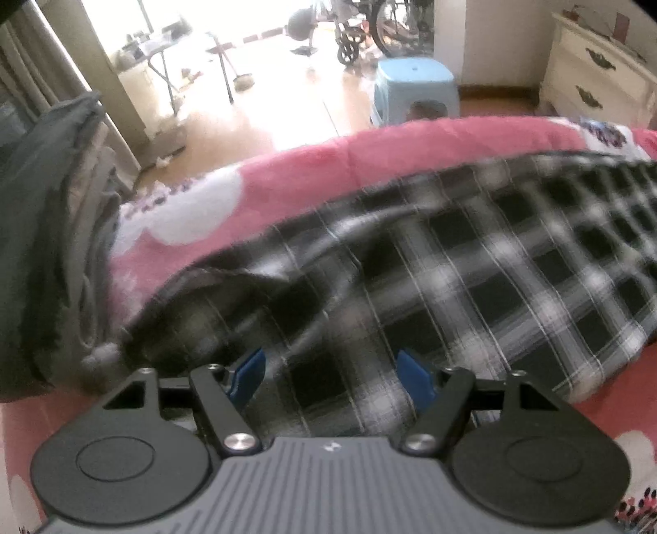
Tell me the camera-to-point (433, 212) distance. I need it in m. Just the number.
0.209
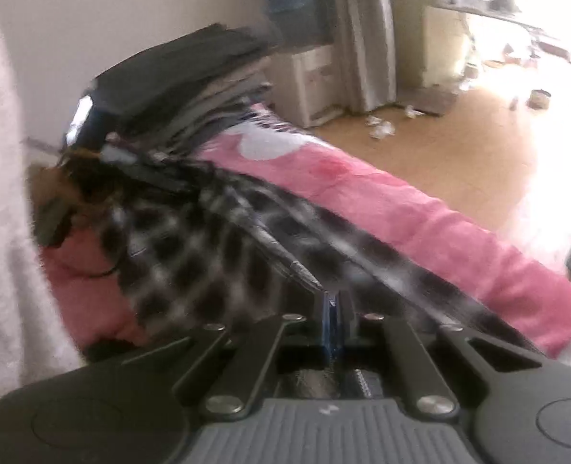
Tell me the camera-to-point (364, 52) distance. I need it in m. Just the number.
1.471
